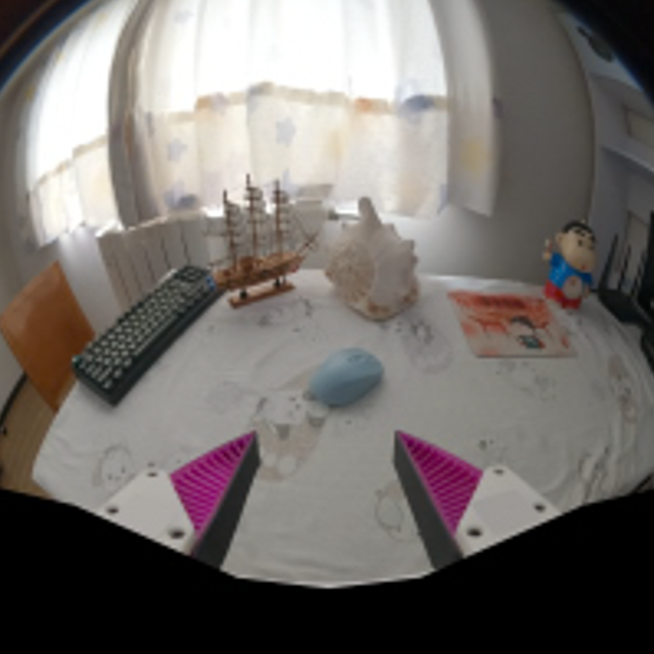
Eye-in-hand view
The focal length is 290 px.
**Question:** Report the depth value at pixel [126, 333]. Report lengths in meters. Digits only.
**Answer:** 0.383

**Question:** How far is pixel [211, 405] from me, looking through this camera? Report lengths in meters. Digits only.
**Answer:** 0.338

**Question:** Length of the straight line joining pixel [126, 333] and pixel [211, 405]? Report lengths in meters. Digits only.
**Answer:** 0.205

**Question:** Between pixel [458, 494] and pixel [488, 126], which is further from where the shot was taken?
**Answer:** pixel [488, 126]

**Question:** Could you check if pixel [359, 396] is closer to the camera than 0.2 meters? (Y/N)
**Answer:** N

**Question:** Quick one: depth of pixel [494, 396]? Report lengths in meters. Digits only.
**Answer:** 0.347

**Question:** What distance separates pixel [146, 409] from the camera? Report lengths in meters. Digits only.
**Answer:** 0.320

